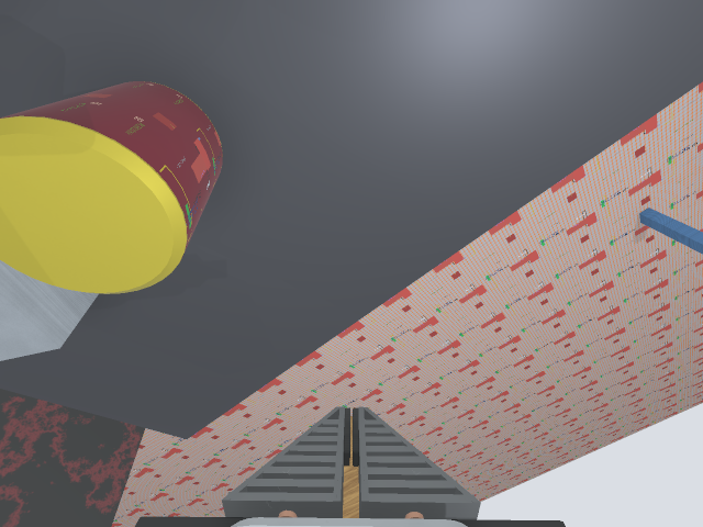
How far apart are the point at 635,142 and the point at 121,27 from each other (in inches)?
57.77

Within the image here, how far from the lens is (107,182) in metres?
0.11

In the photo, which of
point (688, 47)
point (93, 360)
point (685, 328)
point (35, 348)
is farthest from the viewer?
point (685, 328)

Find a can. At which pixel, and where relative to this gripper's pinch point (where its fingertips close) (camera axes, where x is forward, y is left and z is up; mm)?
(105,187), offset (-25, 87, 93)

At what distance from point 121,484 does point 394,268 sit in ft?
1.73

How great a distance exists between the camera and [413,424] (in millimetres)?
2025

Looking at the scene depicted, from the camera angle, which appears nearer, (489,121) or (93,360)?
(489,121)

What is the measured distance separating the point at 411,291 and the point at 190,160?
1.21 meters

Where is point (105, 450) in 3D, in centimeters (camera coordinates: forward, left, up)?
(46.8, 37.4, -28.5)

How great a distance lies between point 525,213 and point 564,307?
0.72 meters

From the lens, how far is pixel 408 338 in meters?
1.48

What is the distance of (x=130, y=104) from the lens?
0.440ft

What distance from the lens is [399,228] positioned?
0.903 feet

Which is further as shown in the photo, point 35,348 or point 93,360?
point 93,360

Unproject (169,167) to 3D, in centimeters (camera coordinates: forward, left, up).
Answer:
(12.4, 7.3, 3.9)

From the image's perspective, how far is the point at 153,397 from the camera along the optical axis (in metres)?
0.35

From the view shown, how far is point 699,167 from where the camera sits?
1.19 meters

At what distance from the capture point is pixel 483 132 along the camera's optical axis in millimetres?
237
